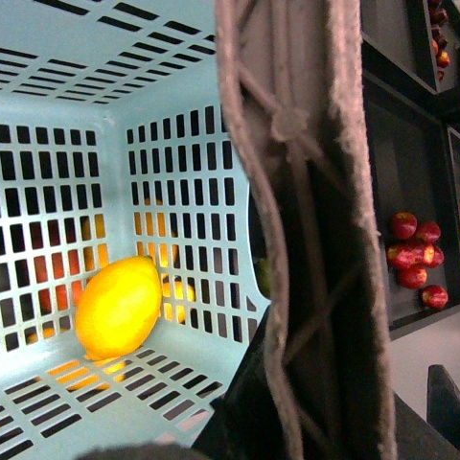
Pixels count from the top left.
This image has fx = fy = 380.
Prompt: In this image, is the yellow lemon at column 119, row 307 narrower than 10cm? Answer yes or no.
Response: yes

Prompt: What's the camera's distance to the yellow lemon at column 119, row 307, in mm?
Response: 302mm

